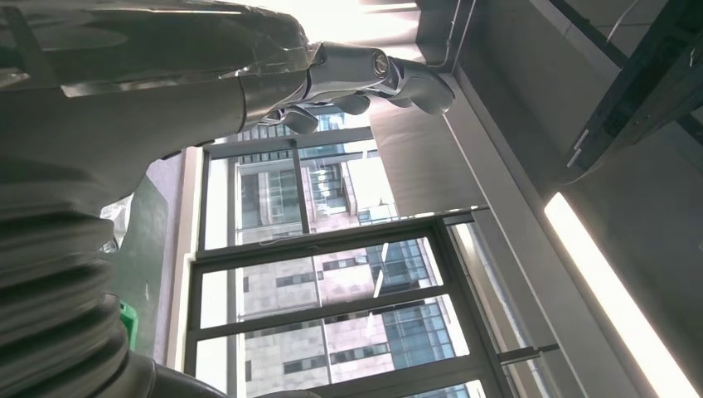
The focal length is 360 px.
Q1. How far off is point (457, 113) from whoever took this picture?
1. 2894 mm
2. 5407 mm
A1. 1. 2894 mm

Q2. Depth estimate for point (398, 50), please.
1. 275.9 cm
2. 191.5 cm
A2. 1. 275.9 cm

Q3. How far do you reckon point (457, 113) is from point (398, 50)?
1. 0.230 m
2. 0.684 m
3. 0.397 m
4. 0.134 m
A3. 2. 0.684 m

